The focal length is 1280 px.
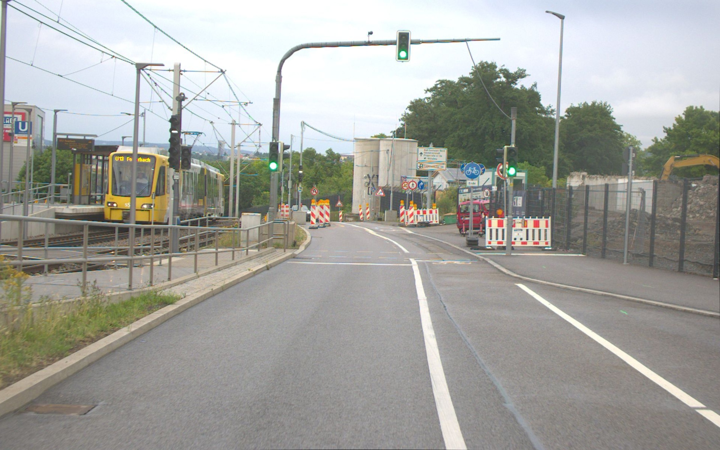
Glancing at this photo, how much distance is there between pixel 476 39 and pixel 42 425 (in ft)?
113

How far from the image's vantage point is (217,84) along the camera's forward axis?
56204mm

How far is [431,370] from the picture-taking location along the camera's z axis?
1141 cm

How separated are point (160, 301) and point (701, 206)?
15.0m

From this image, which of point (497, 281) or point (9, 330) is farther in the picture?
point (497, 281)

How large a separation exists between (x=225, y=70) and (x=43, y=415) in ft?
158

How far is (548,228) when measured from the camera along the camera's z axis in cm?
4223

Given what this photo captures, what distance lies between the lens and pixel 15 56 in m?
19.1

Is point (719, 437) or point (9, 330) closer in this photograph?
point (719, 437)

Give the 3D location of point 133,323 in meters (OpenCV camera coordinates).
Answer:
(-2.53, 1.15, 14.47)

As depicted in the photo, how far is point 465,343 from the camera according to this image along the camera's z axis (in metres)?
13.5

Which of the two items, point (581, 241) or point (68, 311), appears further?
point (581, 241)

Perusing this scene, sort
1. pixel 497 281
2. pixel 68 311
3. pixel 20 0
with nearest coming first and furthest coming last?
pixel 68 311, pixel 20 0, pixel 497 281

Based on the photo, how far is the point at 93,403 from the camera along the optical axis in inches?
378

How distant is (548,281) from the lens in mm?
24287

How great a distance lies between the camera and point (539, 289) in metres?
22.5

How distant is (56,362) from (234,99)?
4574cm

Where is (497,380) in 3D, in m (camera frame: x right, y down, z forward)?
(1.18, 1.34, 10.89)

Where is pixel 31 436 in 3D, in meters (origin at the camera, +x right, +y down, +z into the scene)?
(-2.07, 1.36, 8.16)

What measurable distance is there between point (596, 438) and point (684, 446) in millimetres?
556

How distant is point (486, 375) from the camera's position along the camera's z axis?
36.6 feet

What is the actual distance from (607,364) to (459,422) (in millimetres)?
3712

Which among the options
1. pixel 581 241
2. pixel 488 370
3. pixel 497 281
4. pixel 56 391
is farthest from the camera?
pixel 581 241
